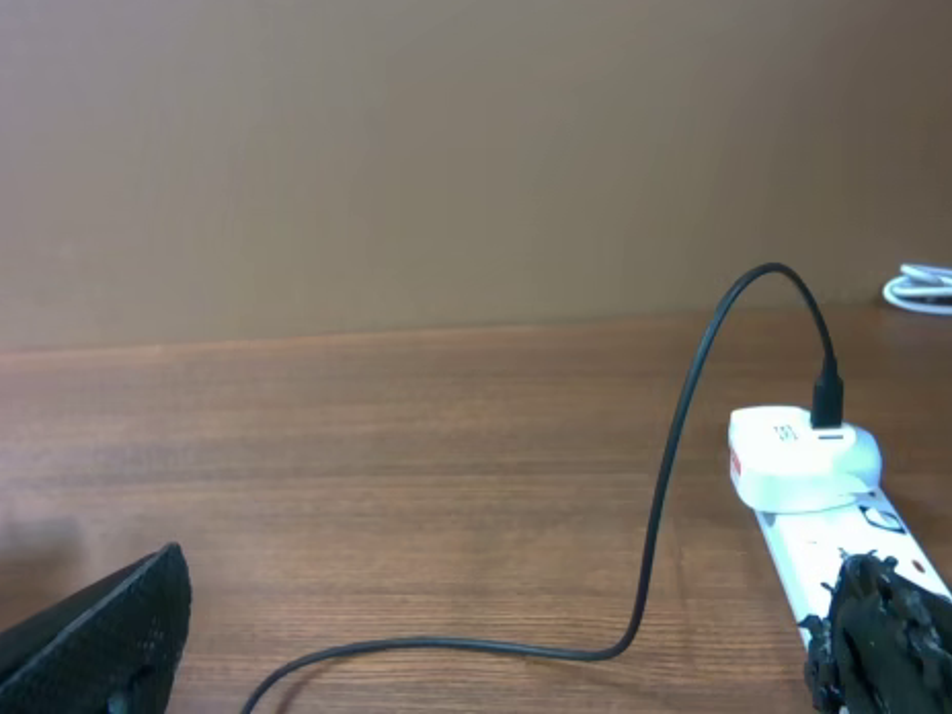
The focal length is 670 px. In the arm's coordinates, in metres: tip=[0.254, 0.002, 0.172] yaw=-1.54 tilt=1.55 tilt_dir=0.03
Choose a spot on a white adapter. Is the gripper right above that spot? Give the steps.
White adapter: at (807, 470)
Where the gripper would land: below the image
Error right in the image ≈ 0.134 m
Error up in the image ≈ 0.196 m
Image right, in the arm's axes = (cos(yaw), sin(yaw)) = (cos(-1.54), sin(-1.54)) = (0.031, -1.000)
Image up, in the arm's axes = (-sin(yaw), cos(yaw)) = (1.000, 0.031)
Move = error right · image right + error up · image up = 0.134 · (0.031, -1.000) + 0.196 · (1.000, 0.031) = (0.200, -0.128) m
New position = tip + move = (0.254, 0.002) + (0.200, -0.128) = (0.454, -0.126) m
Length of the move = √(0.200² + (-0.128)²) = 0.237 m
Lined up (within 0.02 m)? 0.237 ≥ 0.02, so no
